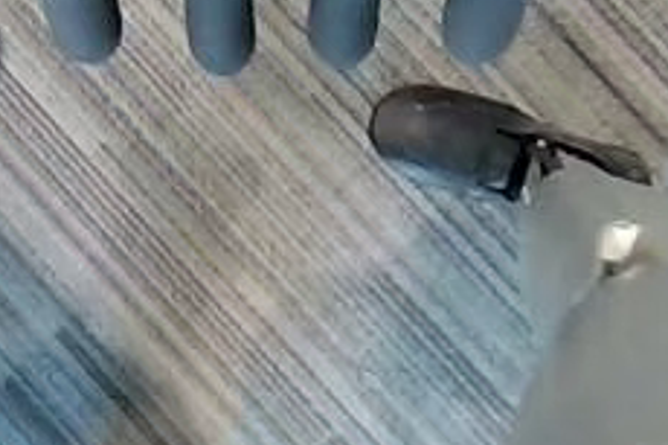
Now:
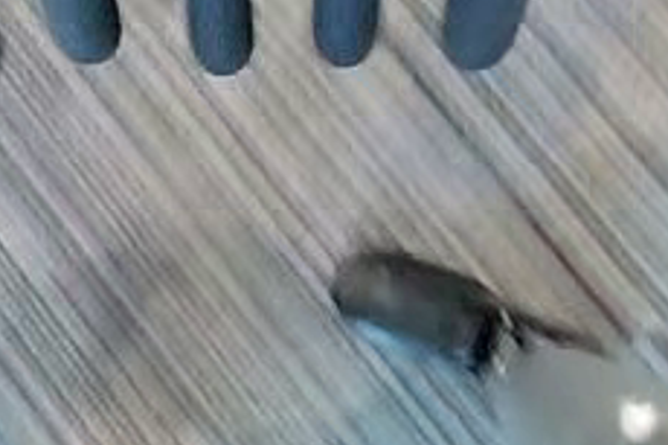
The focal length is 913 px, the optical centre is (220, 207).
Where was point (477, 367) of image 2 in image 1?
[512, 195]
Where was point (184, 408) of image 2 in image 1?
[239, 260]
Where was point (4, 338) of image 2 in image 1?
[70, 213]
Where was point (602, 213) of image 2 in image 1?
[642, 26]
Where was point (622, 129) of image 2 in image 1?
out of view
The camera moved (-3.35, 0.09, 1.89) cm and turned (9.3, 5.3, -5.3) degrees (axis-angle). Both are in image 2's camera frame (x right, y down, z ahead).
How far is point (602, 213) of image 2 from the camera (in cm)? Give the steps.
In image 1: (642, 26)
Lens distortion: small
With the camera's turn undone = (642, 26) rotated by (-9.3, -5.3, 5.3) degrees = (545, 214)
Disparity in x = 545 - 602 = -57 px
Pixels from centre = 545 - 220 = 325 px
Depth = (focal length × move right - pixels from centre × move ahead) / disparity = (913 × (-3.35) - 325 × 1.89) / (-57) = (-3058.55 - 614.25) / (-57) = -3672.8 / (-57) = 64.4 cm
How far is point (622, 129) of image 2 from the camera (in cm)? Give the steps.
In image 1: out of view, so can't triangulate
Depth ≈ 65.2 cm
